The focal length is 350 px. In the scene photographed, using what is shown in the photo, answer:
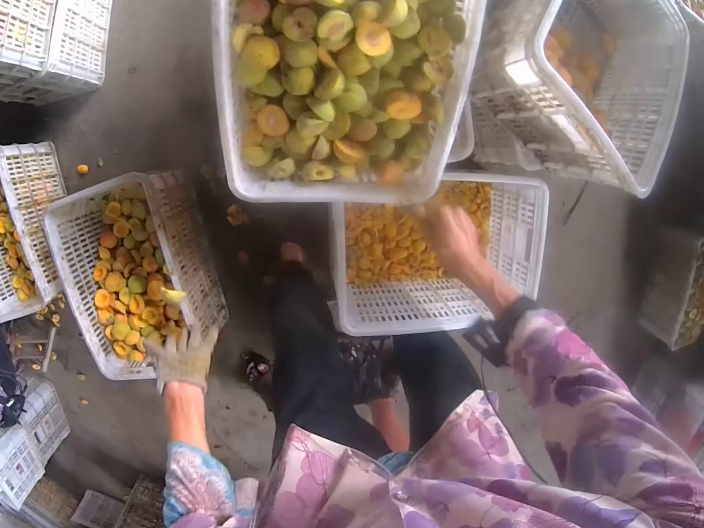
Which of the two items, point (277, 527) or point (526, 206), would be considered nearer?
point (277, 527)

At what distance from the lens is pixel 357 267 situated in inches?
38.05

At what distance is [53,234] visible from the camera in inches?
24.06

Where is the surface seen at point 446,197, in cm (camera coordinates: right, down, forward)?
(26.5, -18.2, 93.1)

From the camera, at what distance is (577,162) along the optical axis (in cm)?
54.3

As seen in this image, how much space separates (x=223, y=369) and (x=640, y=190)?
1.243 meters

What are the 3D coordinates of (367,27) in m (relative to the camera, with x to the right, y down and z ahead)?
(0.029, -0.307, 0.380)

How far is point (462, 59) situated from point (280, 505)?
25.61 inches

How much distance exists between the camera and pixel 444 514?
22.2 centimetres

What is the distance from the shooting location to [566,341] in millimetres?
327

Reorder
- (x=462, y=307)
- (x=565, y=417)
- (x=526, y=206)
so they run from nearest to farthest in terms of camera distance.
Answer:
(x=565, y=417) → (x=526, y=206) → (x=462, y=307)

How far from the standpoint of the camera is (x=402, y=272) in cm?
99.0

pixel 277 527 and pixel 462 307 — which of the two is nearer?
pixel 277 527

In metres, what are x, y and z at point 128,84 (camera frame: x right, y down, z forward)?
(-0.654, -0.540, 0.781)

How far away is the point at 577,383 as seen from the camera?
28.6 cm

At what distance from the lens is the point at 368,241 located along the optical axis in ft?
3.115

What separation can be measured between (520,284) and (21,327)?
1784mm

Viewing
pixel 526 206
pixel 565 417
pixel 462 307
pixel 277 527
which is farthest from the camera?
pixel 462 307

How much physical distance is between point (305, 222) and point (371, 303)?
12.66 inches

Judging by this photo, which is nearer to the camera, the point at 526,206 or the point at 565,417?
the point at 565,417

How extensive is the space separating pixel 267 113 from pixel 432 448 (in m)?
0.558

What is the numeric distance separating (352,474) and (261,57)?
575 mm

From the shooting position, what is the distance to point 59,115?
737 millimetres
